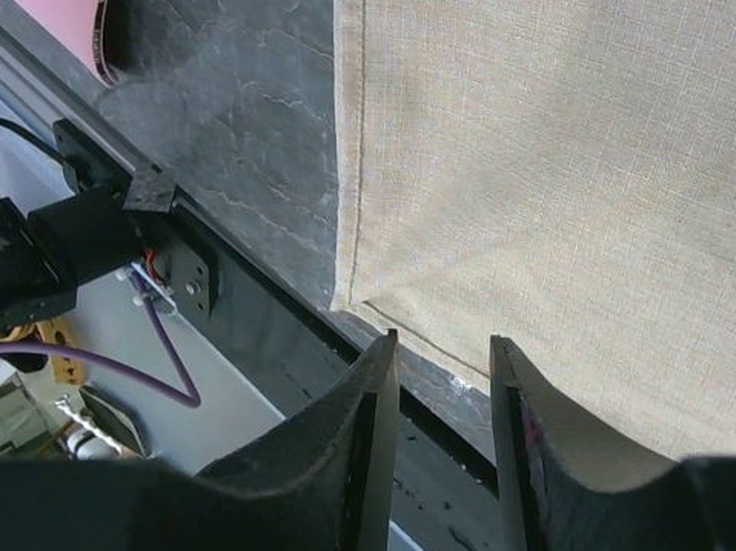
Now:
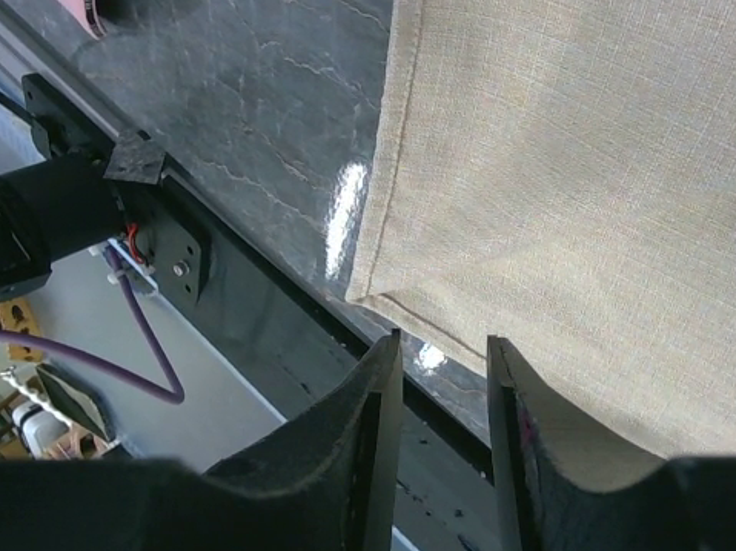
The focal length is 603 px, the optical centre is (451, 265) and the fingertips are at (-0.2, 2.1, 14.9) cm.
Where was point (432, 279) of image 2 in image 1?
[400, 287]
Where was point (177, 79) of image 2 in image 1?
[179, 117]
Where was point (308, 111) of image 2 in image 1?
[285, 140]
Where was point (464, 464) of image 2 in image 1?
[447, 457]
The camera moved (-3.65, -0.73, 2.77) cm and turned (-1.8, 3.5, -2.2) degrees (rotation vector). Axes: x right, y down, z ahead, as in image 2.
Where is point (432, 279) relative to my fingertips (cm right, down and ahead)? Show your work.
Match in image 1: (400, 287)
Lens distortion: small
With the camera's turn undone = (400, 287) rotated by (1.8, -3.5, 2.2) degrees = (362, 265)
Shift in x = 362 − 432 = -70 px
Pixels from centre = 362 − 451 = -89 px
Depth = (focal length × move right − pixels from centre × move ahead) ÷ shift = (603 × (-3.65) − (-89) × 2.77) ÷ (-70) = (-2200.95 − (-246.53)) ÷ (-70) = -1954.42 ÷ (-70) = 27.9 cm
Right of the camera = (x − centre x) × depth ÷ focal length = (432 − 451) × 27.9 ÷ 603 = -0.9 cm
Down from the camera = (y − centre y) × depth ÷ focal length = (279 − 265) × 27.9 ÷ 603 = 0.6 cm
From the fingertips = (right, down, depth) − fingertips = (-0.9, 0.6, 27.9) − (-0.2, 2.1, 14.9) = (-0.7, -1.5, 13.0) cm
Between the fingers? no
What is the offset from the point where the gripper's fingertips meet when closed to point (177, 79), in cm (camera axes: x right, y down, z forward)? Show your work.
Match in image 1: (179, 117)
Lens distortion: small
With the camera's turn undone = (179, 117) rotated by (1.8, -3.5, 2.2) degrees = (137, 80)
Shift in x = 137 − 177 = -40 px
Pixels from centre = 137 − 451 = -314 px
Depth = (focal length × move right − pixels from centre × move ahead) ÷ shift = (603 × (-3.65) − (-314) × 2.77) ÷ (-40) = (-2200.95 − (-869.78)) ÷ (-40) = -1331.17 ÷ (-40) = 33.3 cm
Right of the camera ≈ -15.3 cm
Down from the camera ≈ -10.4 cm
From the fingertips = (right, down, depth) − fingertips = (-15.3, -10.4, 33.3) − (-0.2, 2.1, 14.9) = (-15.1, -12.5, 18.4) cm
Between the fingers? no
